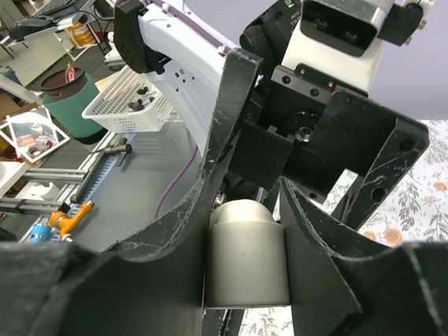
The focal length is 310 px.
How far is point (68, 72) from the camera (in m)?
1.391
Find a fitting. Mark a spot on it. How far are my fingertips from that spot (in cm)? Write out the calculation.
Where the fingertips would meet: at (246, 187), depth ≈ 14.9 cm
Fitting: at (245, 256), depth ≈ 11.2 cm
Ahead = object depth - fingertip depth = 11.2 - 14.9 = -3.7 cm
Right of the fingertips ≈ 0.0 cm
Down from the fingertips ≈ 2.1 cm
Straight-line distance = √(ahead² + right² + down²) = √((-3.7)² + 0.0² + 2.1²) = 4.3 cm
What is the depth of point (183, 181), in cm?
76.3
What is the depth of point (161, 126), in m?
0.934
